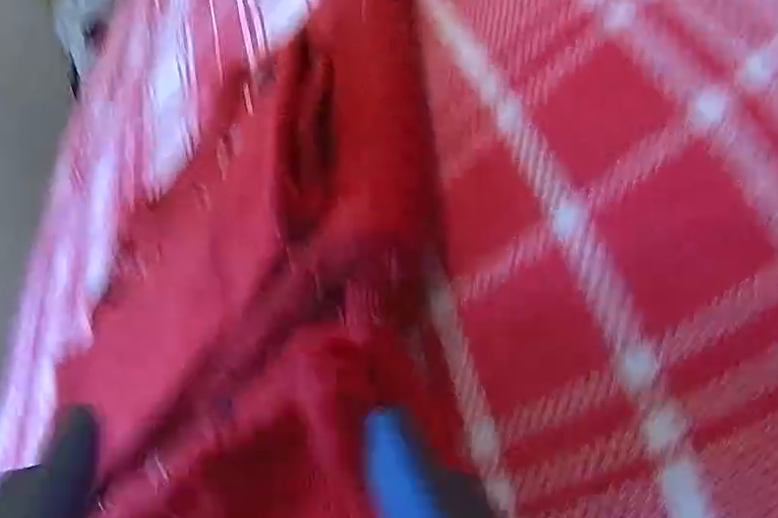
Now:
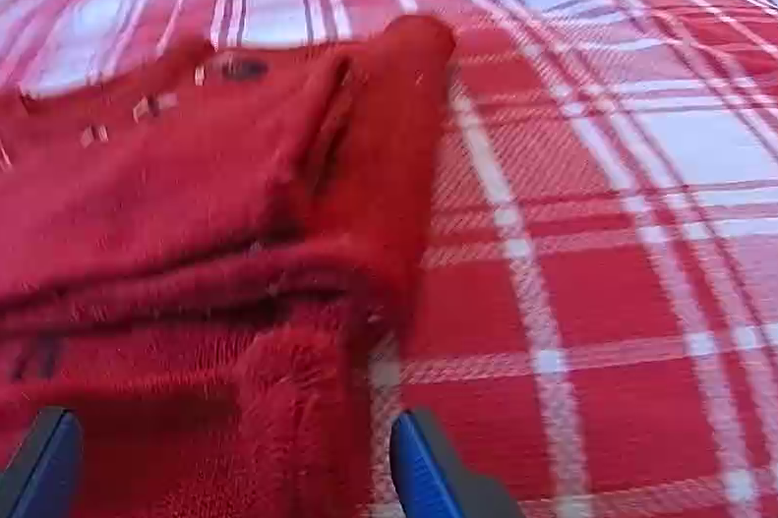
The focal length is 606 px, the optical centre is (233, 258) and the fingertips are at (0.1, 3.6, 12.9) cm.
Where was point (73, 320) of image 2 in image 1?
[225, 379]
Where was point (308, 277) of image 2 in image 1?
[330, 265]
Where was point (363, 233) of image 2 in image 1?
[359, 196]
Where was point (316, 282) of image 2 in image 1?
[337, 265]
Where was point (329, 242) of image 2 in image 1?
[335, 223]
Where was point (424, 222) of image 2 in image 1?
[429, 137]
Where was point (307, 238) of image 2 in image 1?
[322, 227]
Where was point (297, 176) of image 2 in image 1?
[292, 181]
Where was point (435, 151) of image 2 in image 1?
[418, 59]
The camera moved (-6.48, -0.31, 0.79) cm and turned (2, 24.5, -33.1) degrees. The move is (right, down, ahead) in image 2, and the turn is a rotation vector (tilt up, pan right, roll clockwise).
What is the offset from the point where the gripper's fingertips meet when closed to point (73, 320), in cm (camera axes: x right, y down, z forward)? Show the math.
In image 1: (225, 379)
Lens distortion: small
With the camera's turn undone = (225, 379) rotated by (-2, -24.5, 33.1) degrees = (-123, 309)
Shift in x = -123 − 73 = -196 px
Pixels from centre = -123 − 233 = -356 px
Depth = (focal length × move right − pixels from centre × move ahead) / shift = (606 × (-6.48) − (-356) × 0.79) / (-196) = (-3926.88 − (-281.24)) / (-196) = -3645.64 / (-196) = 18.6 cm
Right of the camera ≈ -5.1 cm
Down from the camera ≈ 2.0 cm
Offset = (right, down, depth) − fingertips = (-5.1, 2.0, 18.6) − (0.1, 3.6, 12.9) = (-5.2, -1.6, 5.7) cm
Between the fingers? no
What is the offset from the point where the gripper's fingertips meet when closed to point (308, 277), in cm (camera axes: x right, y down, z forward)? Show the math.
In image 1: (330, 265)
Lens distortion: small
With the camera's turn undone = (330, 265) rotated by (-2, -24.5, 33.1) degrees = (54, 264)
Shift in x = 54 − 308 = -254 px
Pixels from centre = 54 − 233 = -179 px
Depth = (focal length × move right − pixels from centre × move ahead) / shift = (606 × (-6.48) − (-179) × 0.79) / (-254) = (-3926.88 − (-141.41)) / (-254) = -3785.47 / (-254) = 14.9 cm
Right of the camera = (x − centre x) × depth / focal length = (308 − 233) × 14.9 / 606 = 1.8 cm
Down from the camera = (y − centre y) × depth / focal length = (277 − 258) × 14.9 / 606 = 0.5 cm
Offset = (right, down, depth) − fingertips = (1.8, 0.5, 14.9) − (0.1, 3.6, 12.9) = (1.7, -3.1, 2.0) cm
Between the fingers? no
